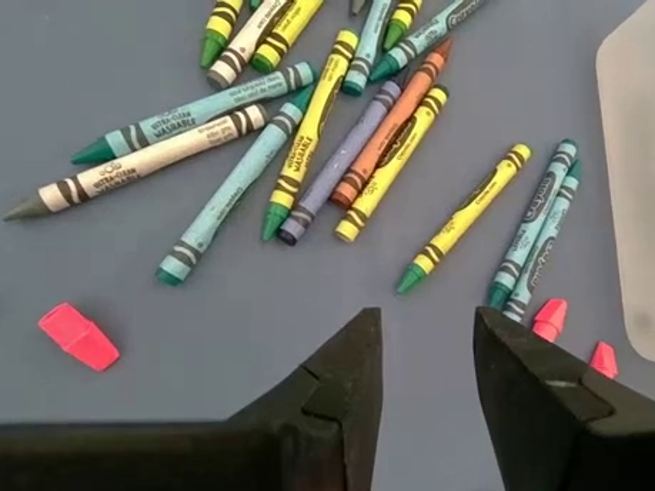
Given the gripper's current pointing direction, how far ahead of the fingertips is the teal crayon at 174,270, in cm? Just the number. 5
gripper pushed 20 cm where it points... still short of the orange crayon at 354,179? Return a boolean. false
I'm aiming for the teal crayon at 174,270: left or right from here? left
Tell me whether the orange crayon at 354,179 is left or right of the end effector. left
